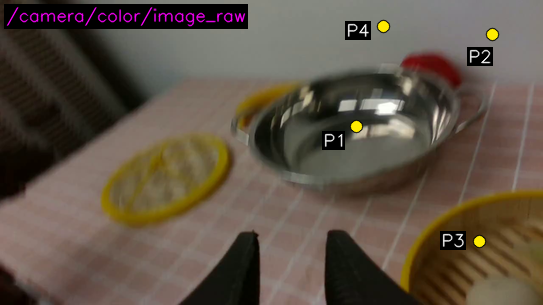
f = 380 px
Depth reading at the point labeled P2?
0.478 m
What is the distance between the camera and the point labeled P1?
0.488 m
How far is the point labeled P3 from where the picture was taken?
0.300 m
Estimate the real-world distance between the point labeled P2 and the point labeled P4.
0.136 m
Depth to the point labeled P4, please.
0.543 m
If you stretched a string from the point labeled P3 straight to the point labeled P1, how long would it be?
0.221 m
